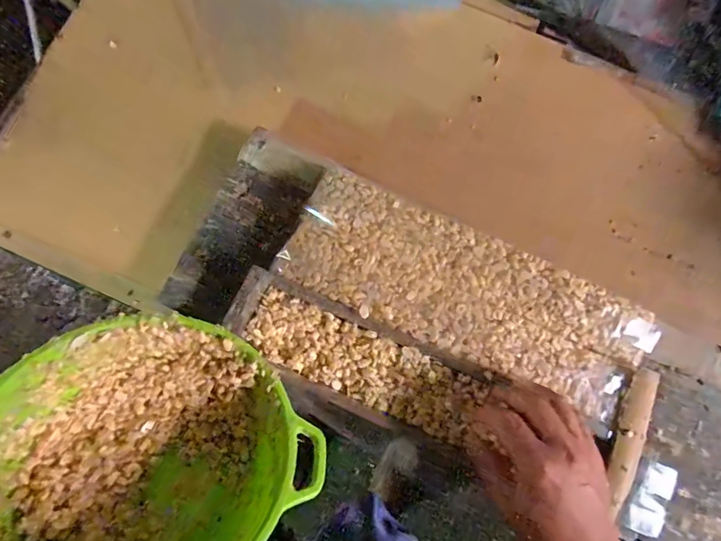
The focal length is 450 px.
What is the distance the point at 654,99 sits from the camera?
0.580 meters

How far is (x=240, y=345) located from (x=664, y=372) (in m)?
0.438

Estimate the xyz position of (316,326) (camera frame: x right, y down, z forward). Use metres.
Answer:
(-0.042, 0.054, 0.434)

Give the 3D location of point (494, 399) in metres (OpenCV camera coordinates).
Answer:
(0.123, 0.118, 0.402)

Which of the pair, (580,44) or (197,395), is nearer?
(197,395)

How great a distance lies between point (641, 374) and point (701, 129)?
1.197ft

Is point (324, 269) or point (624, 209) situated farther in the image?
point (624, 209)

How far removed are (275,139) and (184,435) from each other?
31.9cm

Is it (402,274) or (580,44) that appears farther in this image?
(580,44)

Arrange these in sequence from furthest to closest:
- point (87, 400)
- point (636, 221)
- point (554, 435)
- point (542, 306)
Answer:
point (636, 221) > point (542, 306) > point (87, 400) > point (554, 435)

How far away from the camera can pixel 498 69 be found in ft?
1.907

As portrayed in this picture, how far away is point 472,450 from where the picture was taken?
400mm

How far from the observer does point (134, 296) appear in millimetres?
529

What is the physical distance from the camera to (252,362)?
385 mm

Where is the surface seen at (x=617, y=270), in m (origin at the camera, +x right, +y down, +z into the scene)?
(0.314, 0.001, 0.528)

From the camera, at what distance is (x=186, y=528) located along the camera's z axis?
373mm

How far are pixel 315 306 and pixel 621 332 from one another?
306 mm

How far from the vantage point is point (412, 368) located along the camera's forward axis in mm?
418

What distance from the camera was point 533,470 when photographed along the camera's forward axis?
34.2 cm

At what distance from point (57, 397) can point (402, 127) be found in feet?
1.475

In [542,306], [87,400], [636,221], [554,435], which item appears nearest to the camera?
[554,435]

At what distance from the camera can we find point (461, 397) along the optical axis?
418 millimetres

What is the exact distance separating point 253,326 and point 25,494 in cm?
20.1
